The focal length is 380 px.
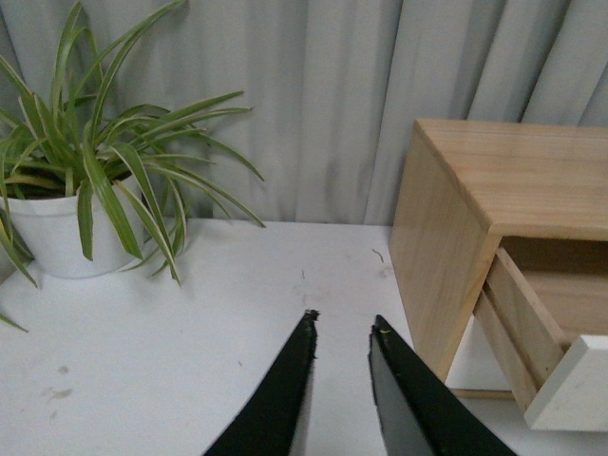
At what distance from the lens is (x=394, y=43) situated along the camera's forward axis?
492 millimetres

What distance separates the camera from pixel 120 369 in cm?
40.4

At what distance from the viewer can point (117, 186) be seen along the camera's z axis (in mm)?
457

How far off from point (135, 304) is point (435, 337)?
363mm

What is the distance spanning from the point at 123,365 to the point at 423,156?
40.9cm

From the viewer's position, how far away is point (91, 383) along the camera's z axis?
15.26 inches

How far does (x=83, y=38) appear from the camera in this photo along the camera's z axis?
497mm

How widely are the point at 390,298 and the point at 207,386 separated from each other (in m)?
0.261

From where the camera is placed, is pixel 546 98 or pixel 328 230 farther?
pixel 328 230

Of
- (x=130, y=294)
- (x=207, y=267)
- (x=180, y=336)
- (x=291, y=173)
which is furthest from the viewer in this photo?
(x=291, y=173)

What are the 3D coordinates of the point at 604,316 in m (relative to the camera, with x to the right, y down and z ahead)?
(0.258, 0.071, 0.322)

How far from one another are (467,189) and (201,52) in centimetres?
39.6

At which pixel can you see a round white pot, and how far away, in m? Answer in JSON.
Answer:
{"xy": [52, 233], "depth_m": 0.459}

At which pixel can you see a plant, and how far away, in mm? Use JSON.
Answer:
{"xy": [105, 153], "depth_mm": 424}

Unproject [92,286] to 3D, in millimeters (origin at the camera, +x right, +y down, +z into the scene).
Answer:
(-284, 71, 507)

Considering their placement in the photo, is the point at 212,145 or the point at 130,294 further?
the point at 212,145

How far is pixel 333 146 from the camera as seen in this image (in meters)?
0.581

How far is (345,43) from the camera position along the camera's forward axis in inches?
19.25

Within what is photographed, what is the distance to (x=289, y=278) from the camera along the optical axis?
0.541 metres
